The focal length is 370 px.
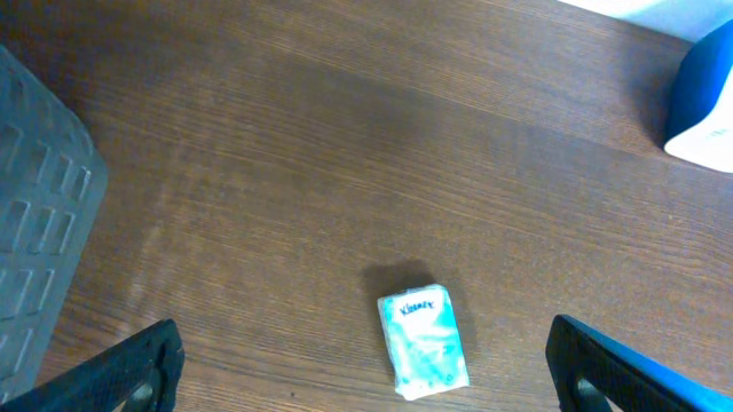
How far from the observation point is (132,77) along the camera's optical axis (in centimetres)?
31.7

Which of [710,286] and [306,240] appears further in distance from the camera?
[710,286]

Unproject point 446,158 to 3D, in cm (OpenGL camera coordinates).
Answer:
(7.0, 4.4, -33.8)

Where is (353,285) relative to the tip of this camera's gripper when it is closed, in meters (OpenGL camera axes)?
(-0.012, -0.031, -0.210)

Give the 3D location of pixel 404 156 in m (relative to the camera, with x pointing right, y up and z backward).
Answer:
(0.032, 0.046, -0.334)

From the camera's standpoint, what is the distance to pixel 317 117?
1.085 ft

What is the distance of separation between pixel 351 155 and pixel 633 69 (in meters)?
0.314

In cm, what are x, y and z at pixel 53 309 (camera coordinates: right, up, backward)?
(-22.2, -7.2, -25.8)

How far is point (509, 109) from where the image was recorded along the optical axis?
1.169 ft

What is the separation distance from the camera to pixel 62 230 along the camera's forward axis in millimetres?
239

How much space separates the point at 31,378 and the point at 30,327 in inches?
1.97

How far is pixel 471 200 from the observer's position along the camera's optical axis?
333mm

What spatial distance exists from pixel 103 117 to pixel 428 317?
311 mm

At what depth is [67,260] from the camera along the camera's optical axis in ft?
0.849

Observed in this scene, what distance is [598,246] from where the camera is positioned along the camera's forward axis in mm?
339

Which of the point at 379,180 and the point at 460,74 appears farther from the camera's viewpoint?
the point at 460,74

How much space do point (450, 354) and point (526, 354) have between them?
0.081 meters

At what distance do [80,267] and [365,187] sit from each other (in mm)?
231

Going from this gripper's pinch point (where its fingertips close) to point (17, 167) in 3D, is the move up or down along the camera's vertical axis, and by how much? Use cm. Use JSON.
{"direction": "up", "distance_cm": 5.4}

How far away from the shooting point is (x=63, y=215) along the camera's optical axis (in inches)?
9.29

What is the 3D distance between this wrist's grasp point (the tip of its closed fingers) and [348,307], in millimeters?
212

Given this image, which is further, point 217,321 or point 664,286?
point 664,286

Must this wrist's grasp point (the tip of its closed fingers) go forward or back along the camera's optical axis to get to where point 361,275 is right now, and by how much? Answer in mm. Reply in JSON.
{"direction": "forward", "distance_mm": 212}

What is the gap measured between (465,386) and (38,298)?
295 millimetres

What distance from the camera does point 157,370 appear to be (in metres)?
0.086
